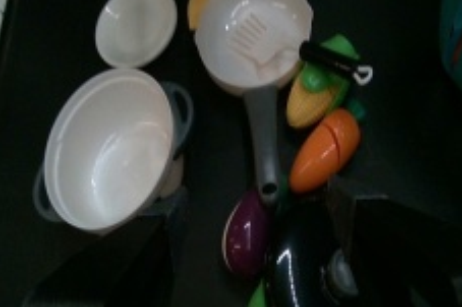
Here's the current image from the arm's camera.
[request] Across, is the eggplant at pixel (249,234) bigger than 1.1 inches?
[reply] yes
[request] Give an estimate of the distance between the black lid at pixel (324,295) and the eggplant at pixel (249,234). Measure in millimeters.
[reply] approx. 69 millimeters
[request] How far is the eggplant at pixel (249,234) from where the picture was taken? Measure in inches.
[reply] approx. 10.4 inches
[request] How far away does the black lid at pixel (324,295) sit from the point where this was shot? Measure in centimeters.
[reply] approx. 23.0 centimeters
